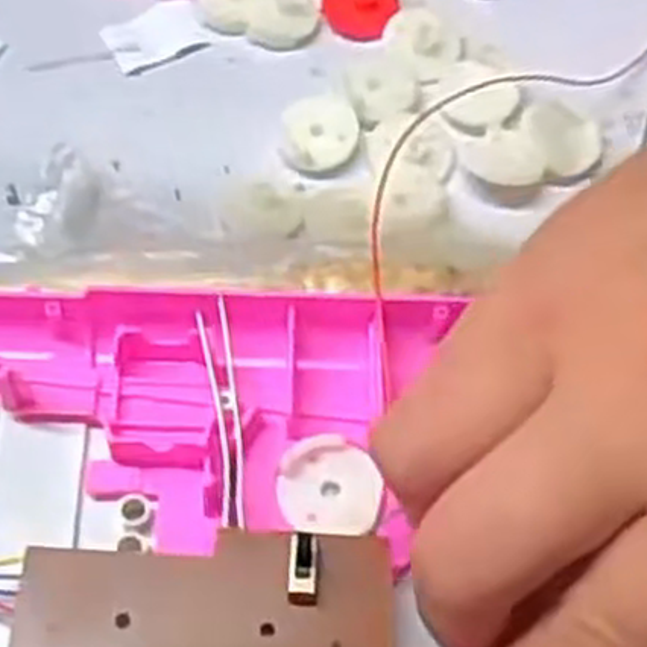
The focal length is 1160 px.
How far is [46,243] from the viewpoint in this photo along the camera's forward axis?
0.304 m

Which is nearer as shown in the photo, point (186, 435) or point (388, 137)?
point (186, 435)

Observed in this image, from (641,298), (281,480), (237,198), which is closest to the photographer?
(641,298)

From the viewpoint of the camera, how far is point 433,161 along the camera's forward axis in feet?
1.067

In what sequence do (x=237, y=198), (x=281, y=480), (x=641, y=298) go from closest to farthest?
(x=641, y=298), (x=281, y=480), (x=237, y=198)

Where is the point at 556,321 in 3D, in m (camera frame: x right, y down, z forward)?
(0.039, 0.000, 0.198)

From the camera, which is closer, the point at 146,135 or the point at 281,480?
the point at 281,480

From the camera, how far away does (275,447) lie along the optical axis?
0.251 meters

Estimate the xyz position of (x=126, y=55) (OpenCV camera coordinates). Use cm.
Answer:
(-5.9, -8.0, 34.9)

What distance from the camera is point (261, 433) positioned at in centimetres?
25.3

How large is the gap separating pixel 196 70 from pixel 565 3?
0.377 feet

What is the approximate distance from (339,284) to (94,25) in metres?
0.146

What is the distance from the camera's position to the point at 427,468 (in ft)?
0.666

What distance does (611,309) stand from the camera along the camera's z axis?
0.191m

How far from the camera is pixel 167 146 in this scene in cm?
33.2

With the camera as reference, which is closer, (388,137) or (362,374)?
(362,374)

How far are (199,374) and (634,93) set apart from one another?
165 mm

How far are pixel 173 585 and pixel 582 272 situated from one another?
9.8cm

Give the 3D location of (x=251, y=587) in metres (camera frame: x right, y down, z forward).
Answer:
(-0.014, 0.052, 0.224)

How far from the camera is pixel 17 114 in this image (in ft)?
1.110

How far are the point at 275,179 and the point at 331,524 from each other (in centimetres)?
11.7

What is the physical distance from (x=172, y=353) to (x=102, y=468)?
3.0 centimetres

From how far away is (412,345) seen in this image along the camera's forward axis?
0.859 feet
